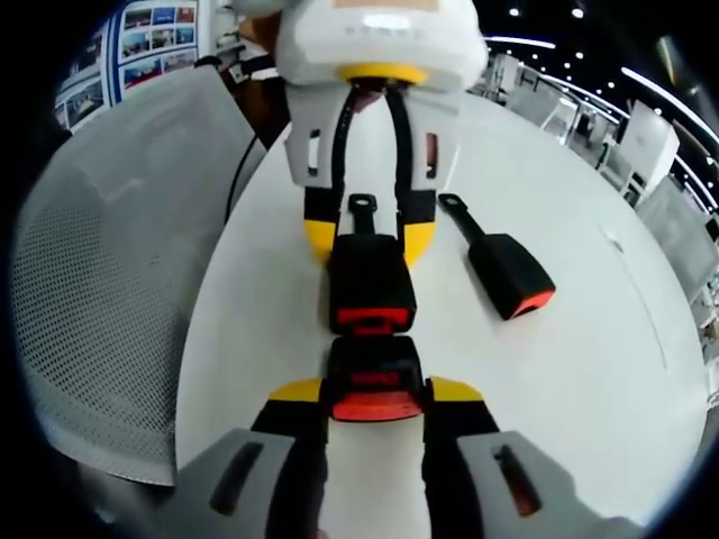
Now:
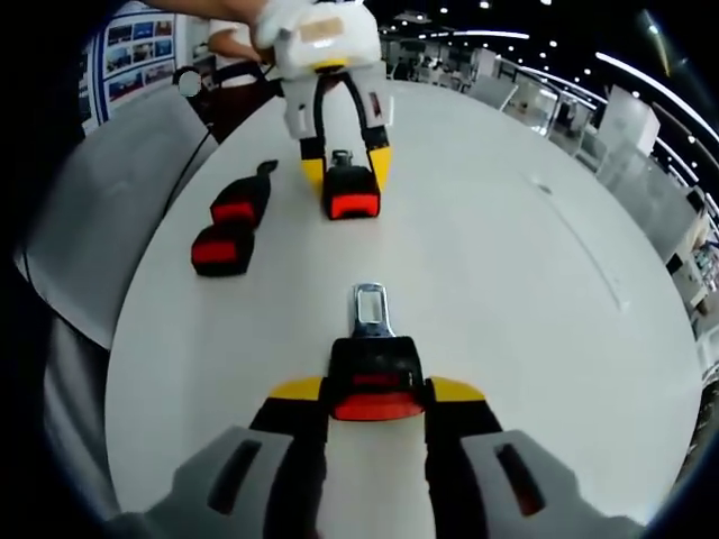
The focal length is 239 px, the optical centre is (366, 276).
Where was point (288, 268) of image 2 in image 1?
hidden
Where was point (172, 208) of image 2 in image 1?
[219, 253]
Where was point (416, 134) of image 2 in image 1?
[505, 168]
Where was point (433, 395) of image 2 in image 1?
on the gripper
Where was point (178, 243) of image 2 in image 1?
[252, 334]
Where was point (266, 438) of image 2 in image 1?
on the gripper
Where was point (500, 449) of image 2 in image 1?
on the gripper
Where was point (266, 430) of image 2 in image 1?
on the gripper
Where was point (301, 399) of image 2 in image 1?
on the gripper
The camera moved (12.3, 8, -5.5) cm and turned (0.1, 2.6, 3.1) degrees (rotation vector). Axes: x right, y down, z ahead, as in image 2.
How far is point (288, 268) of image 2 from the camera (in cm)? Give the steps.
Same point in image 1: hidden, so can't triangulate
Depth by eye ≈ 18.5 cm
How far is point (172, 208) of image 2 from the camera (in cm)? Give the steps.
Same point in image 1: (219, 253)
Lens distortion: too large to triangulate
Depth by eye ≈ 23.8 cm
